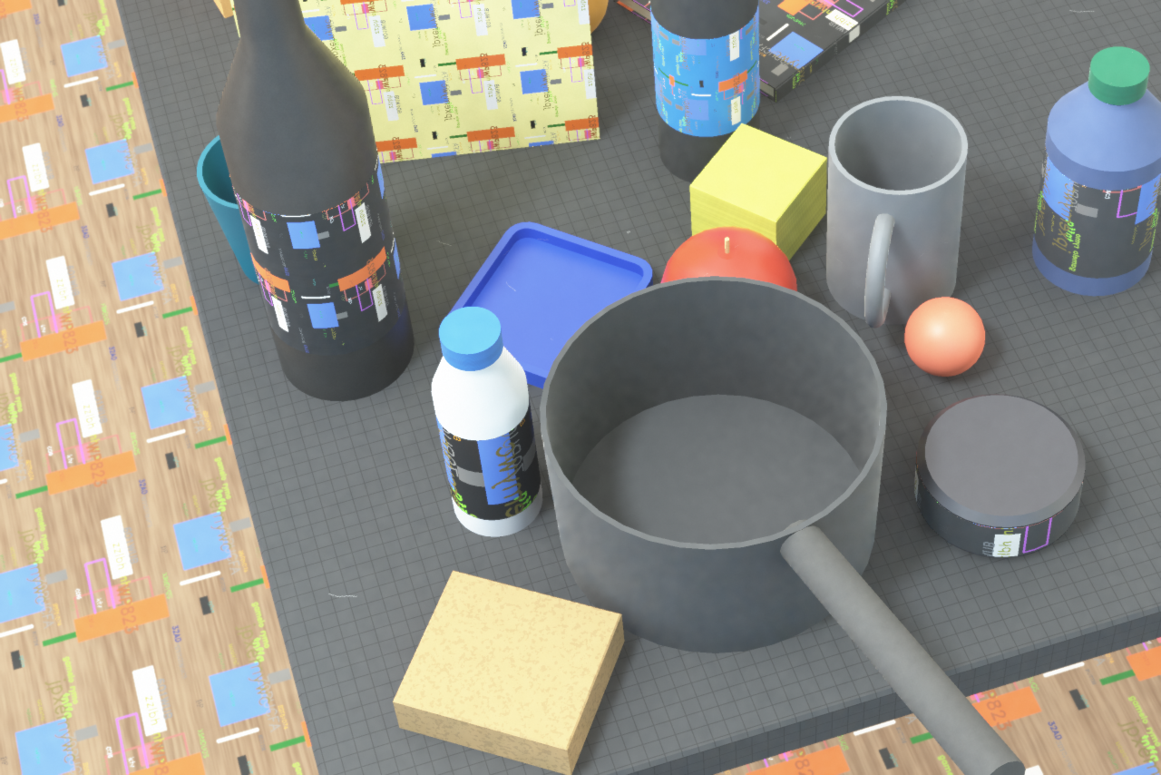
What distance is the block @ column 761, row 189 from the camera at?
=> 1.28m.
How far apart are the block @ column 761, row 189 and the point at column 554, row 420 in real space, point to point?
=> 0.21m.
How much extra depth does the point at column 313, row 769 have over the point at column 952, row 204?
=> 0.98m.
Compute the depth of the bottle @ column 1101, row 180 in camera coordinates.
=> 1.20m.
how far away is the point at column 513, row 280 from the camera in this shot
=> 1.31m.
